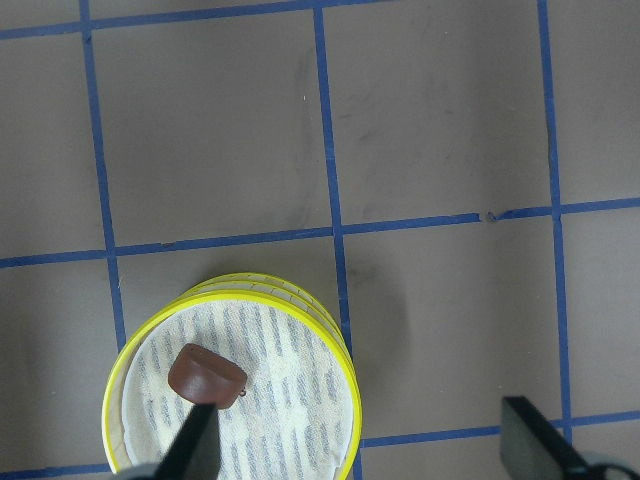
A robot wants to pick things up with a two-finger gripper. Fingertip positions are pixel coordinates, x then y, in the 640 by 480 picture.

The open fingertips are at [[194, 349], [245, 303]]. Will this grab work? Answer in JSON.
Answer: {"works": false, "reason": "finger_hits_object"}

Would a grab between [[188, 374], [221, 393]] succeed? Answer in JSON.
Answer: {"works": false, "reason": "too_narrow"}

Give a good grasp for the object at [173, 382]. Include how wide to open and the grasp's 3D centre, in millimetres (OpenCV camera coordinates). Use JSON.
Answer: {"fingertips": [[194, 405], [224, 347]], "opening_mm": 59, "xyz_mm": [-104, 125, 413]}

